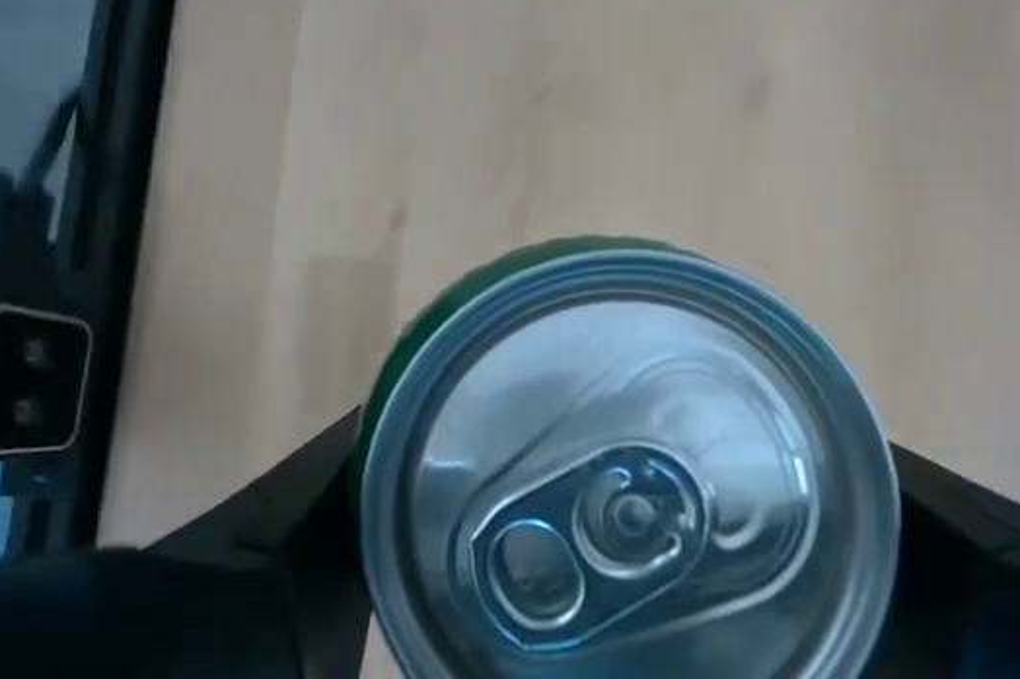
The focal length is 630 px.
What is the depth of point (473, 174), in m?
0.257
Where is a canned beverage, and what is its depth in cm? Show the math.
Position in the image: (631, 483)
Edge pixels: (364, 458), (888, 458)
Size in pixels = 888 − 364 = 524 px
Physical size ≈ 5.6 cm
Distance from the camera = focal length × physical size / size in pixels = 630 × 5.6 / 524 = 6.7 cm
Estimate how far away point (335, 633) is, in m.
0.078
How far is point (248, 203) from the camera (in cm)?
25.0
